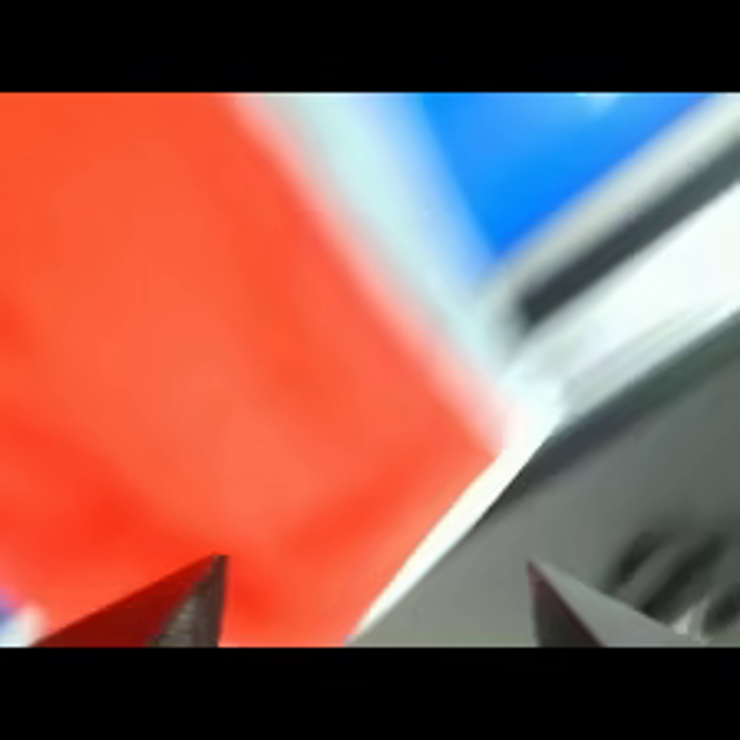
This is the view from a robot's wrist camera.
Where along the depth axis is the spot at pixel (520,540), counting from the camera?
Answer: about 0.409 m
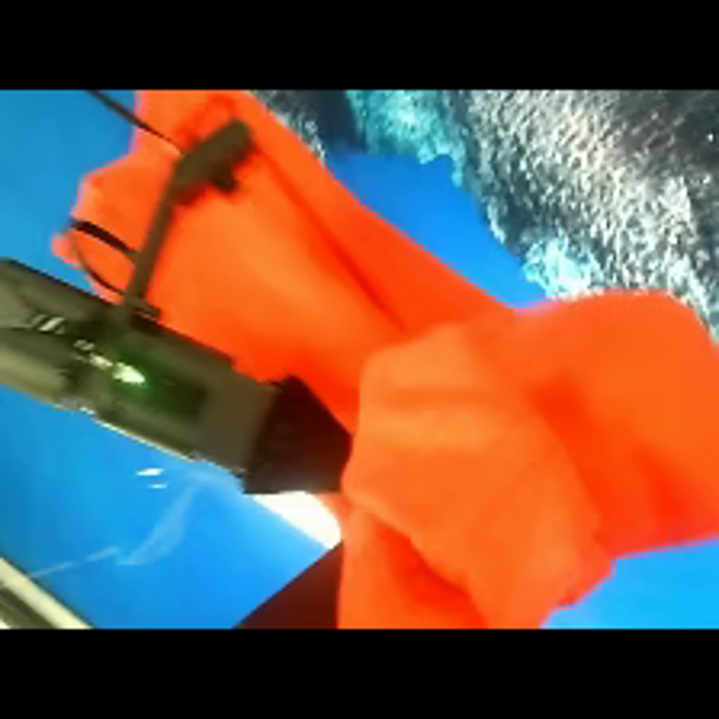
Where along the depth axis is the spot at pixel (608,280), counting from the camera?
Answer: about 0.424 m
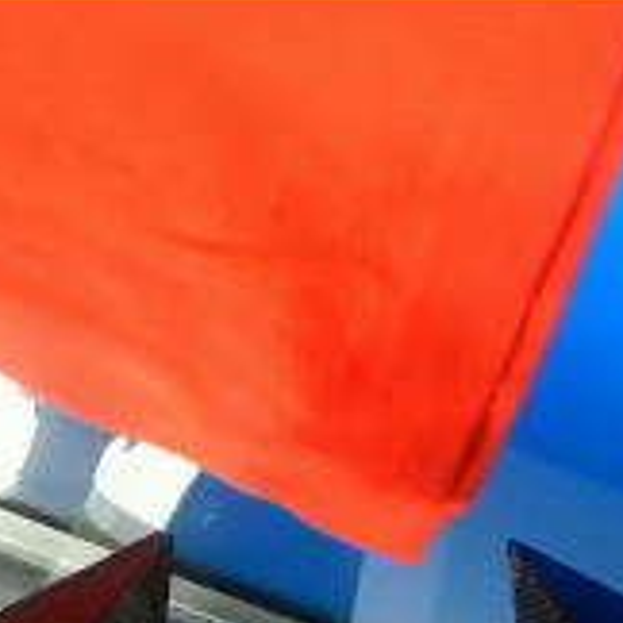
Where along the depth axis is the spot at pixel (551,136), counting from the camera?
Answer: about 0.143 m
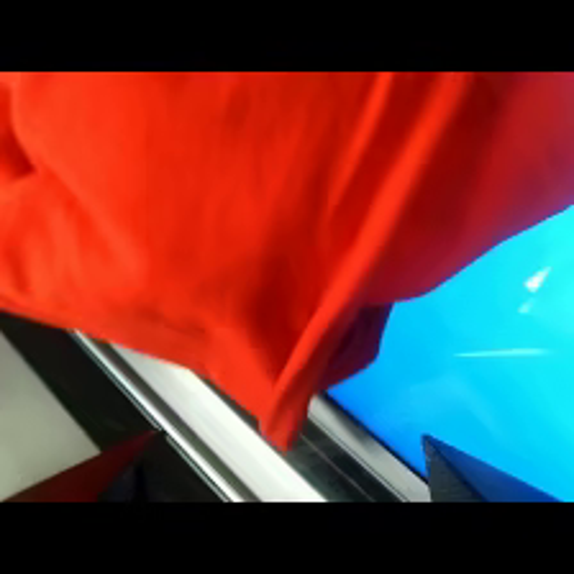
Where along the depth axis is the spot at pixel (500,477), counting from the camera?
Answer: about 0.129 m
